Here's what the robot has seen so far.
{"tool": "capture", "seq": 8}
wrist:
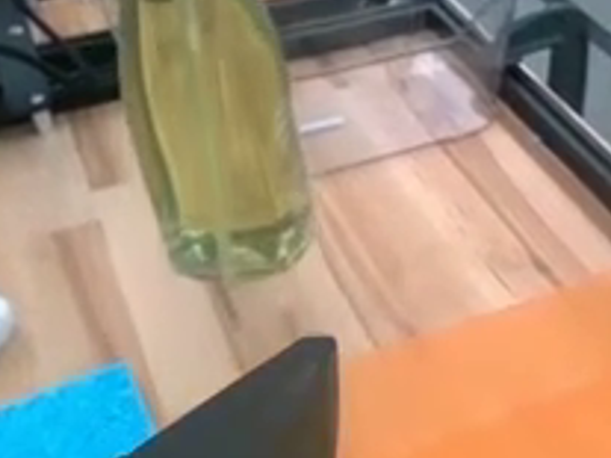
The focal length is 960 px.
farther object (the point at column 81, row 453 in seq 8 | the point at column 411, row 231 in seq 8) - the point at column 411, row 231 in seq 8
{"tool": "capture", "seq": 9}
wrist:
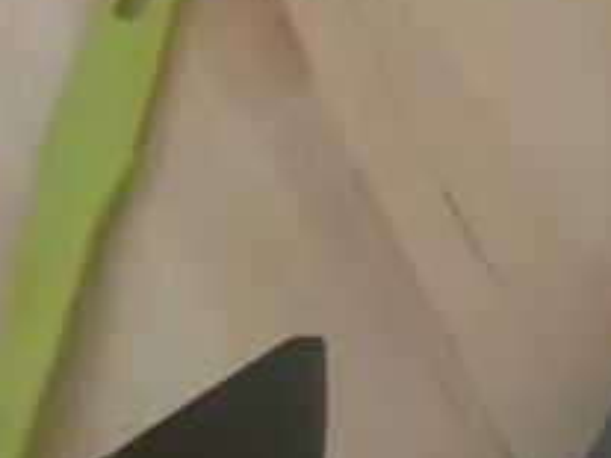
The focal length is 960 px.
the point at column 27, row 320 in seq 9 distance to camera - 20.3cm
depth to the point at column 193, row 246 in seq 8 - 43.4cm
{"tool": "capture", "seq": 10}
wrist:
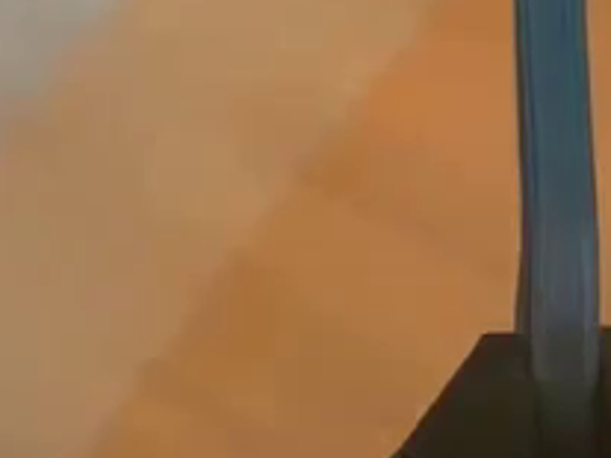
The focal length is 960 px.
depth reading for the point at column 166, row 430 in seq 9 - 8.2cm
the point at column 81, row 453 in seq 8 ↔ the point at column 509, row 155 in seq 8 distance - 33.5cm
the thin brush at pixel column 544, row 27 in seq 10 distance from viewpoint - 11.2cm
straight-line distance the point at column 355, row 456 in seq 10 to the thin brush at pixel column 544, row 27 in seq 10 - 11.2cm
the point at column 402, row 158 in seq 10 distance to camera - 22.2cm
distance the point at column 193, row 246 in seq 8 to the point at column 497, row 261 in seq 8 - 20.7cm
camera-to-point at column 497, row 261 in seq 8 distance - 56.1cm
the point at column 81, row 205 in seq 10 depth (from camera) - 24.9cm
